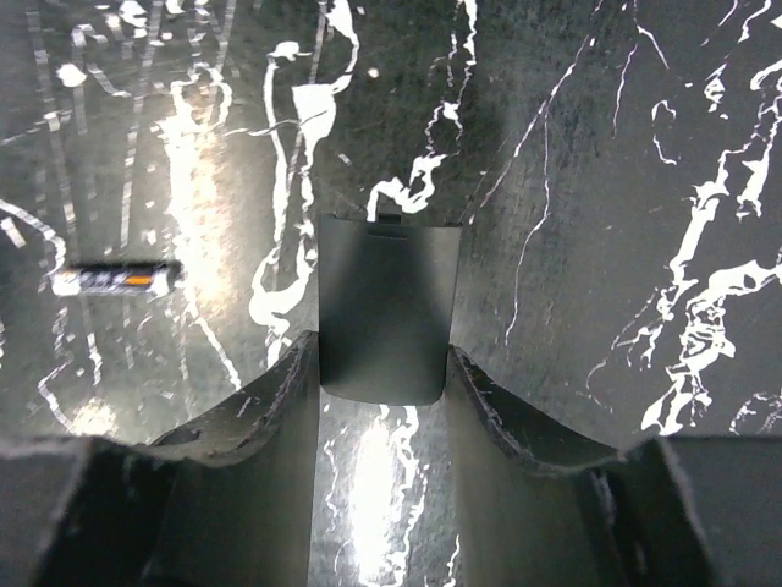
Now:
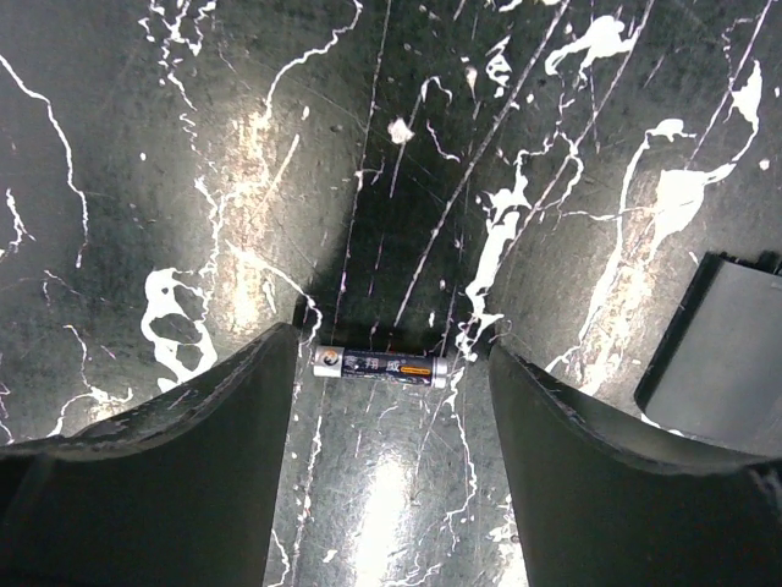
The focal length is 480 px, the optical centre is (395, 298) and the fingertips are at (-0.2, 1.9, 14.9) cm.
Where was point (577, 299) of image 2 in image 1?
[261, 203]
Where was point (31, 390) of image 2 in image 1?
out of view
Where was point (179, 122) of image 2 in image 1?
out of view
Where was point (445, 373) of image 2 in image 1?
[165, 281]
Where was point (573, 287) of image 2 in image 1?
[255, 195]
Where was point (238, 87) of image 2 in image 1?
out of view
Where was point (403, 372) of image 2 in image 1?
[129, 282]
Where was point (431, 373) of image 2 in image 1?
[152, 281]
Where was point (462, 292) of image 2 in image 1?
[165, 211]
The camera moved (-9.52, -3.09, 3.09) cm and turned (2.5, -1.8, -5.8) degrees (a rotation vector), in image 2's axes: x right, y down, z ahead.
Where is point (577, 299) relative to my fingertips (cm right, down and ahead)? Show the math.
Match in image 1: (261, 203)
Lens distortion: small
With the camera's turn undone = (261, 203) rotated by (-2.5, 1.8, 5.8) degrees = (287, 213)
Disparity in x = 287 − 577 = -290 px
Pixels from centre = 287 − 395 = -108 px
Depth = (focal length × move right − pixels from centre × move ahead) / disparity = (480 × (-9.52) − (-108) × 3.09) / (-290) = (-4569.6 − (-333.72)) / (-290) = -4235.88 / (-290) = 14.6 cm
Right of the camera = (x − centre x) × depth / focal length = (577 − 395) × 14.6 / 480 = 5.5 cm
Down from the camera = (y − centre y) × depth / focal length = (299 − 298) × 14.6 / 480 = 0.0 cm
Offset = (right, down, depth) − fingertips = (5.5, 0.0, 14.6) − (-0.2, 1.9, 14.9) = (5.7, -1.9, -0.3) cm
Would the fingertips close on that exact spot? no
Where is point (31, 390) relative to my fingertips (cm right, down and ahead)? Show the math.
Match in image 1: out of view, so can't triangulate
Depth by eye ≈ 17.3 cm
Right of the camera ≈ -13.3 cm
Down from the camera ≈ 3.4 cm
Offset = (right, down, depth) − fingertips = (-13.3, 3.4, 17.3) − (-0.2, 1.9, 14.9) = (-13.1, 1.5, 2.4) cm
Would the fingertips close on that exact spot? no
